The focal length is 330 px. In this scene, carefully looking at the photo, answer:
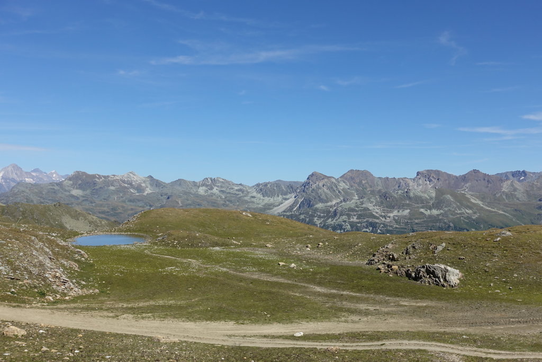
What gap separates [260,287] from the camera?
5847cm

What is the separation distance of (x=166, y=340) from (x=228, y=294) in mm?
21773

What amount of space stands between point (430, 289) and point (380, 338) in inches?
1135

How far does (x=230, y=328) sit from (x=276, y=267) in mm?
38418

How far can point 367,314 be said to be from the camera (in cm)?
4616

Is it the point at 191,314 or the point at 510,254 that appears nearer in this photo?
the point at 191,314

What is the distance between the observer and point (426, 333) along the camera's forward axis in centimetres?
3816

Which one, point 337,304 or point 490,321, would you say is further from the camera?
point 337,304

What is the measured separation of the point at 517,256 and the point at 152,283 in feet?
232

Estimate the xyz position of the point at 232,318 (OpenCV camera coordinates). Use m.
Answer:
(-4.88, 17.27, 41.66)

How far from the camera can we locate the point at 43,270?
48.2m

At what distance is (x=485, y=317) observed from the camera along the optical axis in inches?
1758

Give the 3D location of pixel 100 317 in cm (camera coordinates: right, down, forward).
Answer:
(-1954, 1563, 3800)

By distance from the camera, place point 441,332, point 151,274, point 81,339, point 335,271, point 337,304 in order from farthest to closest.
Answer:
point 335,271, point 151,274, point 337,304, point 441,332, point 81,339

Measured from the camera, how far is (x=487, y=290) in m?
57.5

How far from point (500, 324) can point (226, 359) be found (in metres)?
35.7

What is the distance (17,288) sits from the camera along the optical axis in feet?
137

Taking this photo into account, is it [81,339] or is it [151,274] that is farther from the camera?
[151,274]

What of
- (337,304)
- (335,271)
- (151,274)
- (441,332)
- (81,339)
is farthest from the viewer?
(335,271)

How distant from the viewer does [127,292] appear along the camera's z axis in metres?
50.5

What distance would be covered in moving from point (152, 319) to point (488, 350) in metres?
35.6

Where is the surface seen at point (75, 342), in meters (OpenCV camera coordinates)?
(-16.24, 13.41, 27.58)

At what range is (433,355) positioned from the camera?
2964cm
